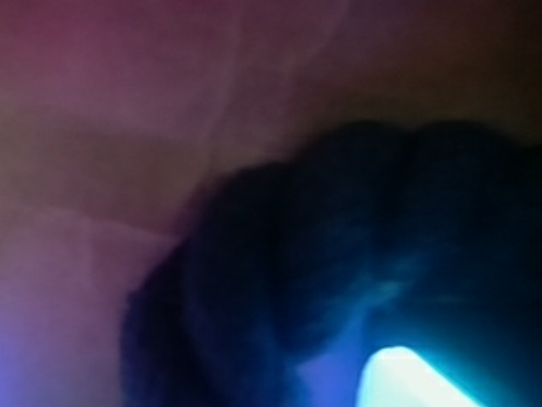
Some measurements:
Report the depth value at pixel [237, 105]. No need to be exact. 10 centimeters.
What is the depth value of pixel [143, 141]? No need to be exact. 10 centimeters.
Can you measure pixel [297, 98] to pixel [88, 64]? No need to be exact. 4 centimeters.
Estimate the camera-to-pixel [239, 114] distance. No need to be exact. 10 centimeters.
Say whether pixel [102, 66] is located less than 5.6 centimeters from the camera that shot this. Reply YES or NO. NO.
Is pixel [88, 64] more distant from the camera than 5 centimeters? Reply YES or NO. YES.
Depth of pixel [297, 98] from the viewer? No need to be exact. 10 centimeters.
